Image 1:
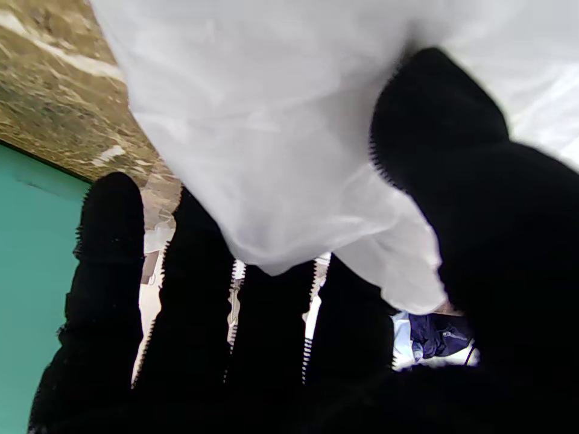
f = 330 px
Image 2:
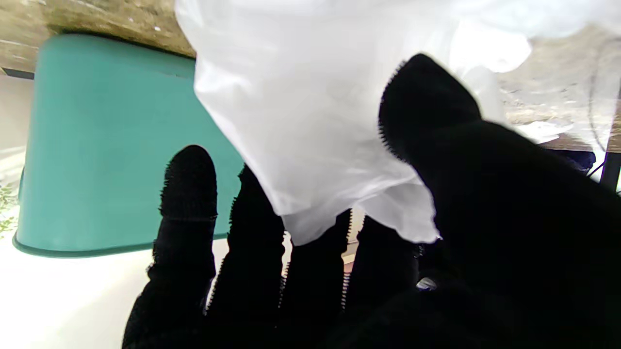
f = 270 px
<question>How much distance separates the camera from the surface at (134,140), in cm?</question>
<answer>That's 18.6 cm.</answer>
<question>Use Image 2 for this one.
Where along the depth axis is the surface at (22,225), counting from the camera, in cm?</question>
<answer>The depth is 17.0 cm.</answer>
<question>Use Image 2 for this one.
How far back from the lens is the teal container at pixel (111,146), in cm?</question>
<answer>About 17.8 cm from the camera.</answer>
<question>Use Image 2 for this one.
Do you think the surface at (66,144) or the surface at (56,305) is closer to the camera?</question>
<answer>The surface at (66,144) is nearer the lens.</answer>
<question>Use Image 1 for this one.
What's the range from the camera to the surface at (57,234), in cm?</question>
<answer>Around 17.5 cm.</answer>
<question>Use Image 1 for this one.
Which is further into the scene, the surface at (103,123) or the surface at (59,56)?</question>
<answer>the surface at (103,123)</answer>
